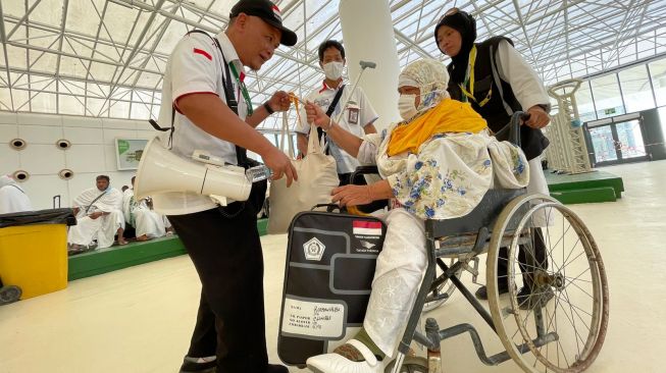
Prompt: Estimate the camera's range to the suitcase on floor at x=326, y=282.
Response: That's 1.086 meters.

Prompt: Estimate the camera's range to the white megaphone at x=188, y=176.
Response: That's 1.092 meters.

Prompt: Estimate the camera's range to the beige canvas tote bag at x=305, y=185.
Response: That's 1.381 meters.

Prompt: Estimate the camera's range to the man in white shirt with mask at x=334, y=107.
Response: That's 2.175 meters.

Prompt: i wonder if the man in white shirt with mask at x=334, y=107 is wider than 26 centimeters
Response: yes

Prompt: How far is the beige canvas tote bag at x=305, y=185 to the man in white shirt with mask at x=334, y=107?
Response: 0.925 meters

